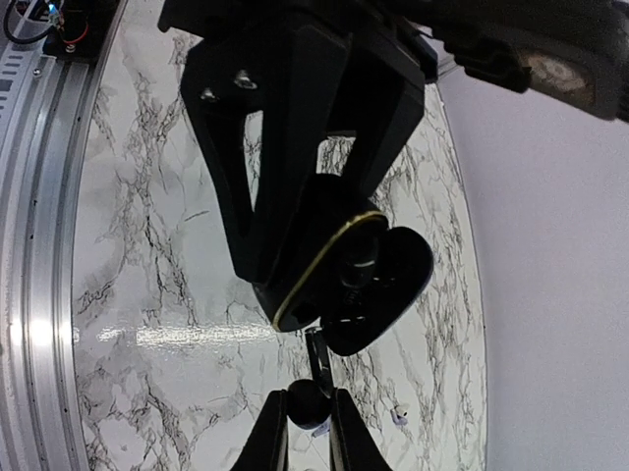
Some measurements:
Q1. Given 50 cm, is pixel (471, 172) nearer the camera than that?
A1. No

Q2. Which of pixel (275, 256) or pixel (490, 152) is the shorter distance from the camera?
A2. Pixel (275, 256)

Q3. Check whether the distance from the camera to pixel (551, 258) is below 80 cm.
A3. Yes

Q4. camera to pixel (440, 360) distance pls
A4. ~51.6 cm

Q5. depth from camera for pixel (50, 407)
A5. ~20.7 cm

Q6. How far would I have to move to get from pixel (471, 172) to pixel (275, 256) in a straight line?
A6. ~74.7 cm

